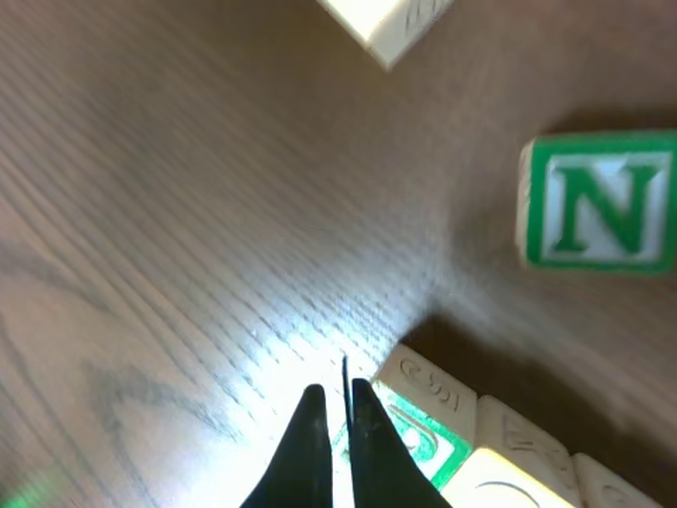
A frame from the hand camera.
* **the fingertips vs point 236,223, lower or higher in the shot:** Lower.
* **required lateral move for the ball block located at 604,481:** Right.
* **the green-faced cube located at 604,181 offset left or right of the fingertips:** Right: 5.8 centimeters.
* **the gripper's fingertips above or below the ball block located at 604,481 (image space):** Above.
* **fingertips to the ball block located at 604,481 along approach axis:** 1.6 centimeters.
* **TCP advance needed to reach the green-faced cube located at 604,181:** 2.1 centimeters.
